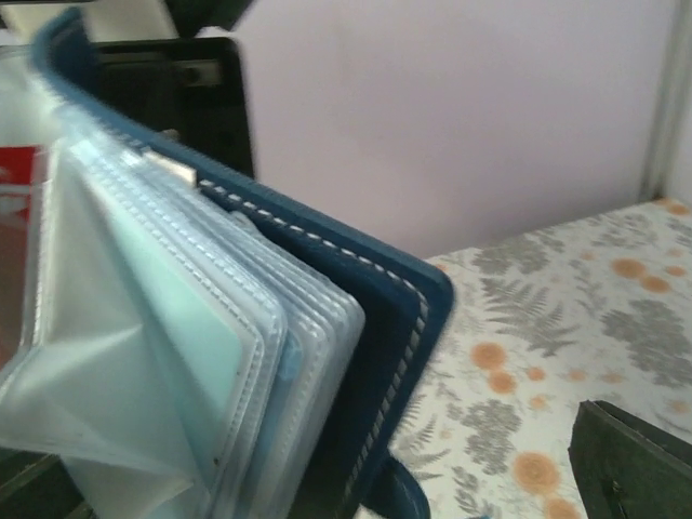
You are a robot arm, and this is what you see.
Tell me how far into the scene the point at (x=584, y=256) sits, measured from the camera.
64.7 cm
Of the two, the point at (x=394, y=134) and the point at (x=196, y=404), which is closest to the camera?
the point at (x=196, y=404)
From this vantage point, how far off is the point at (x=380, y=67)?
57.6 cm
